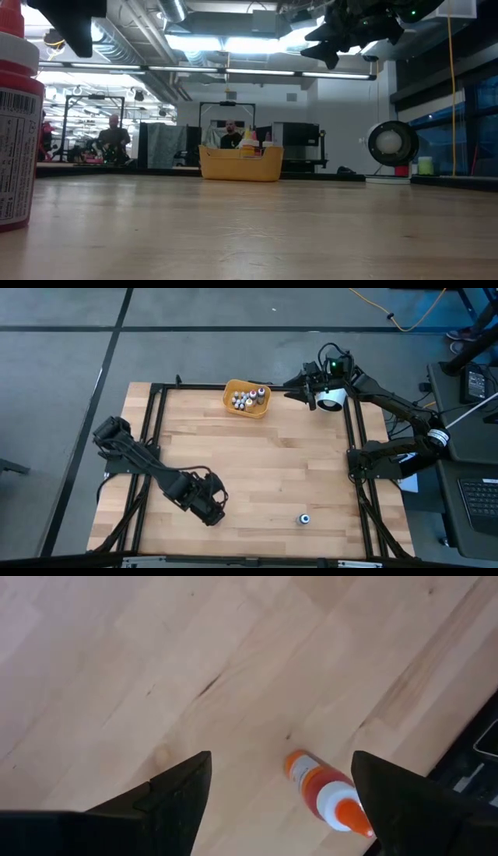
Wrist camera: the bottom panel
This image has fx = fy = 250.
Which way must you shift to be aligned with the red-orange bottle at (315, 790): left or right?
=> That's right.
How far does the arm still need to advance before the fingertips are even with the red-orange bottle at (315, 790)?
=> 5.1 cm ahead.
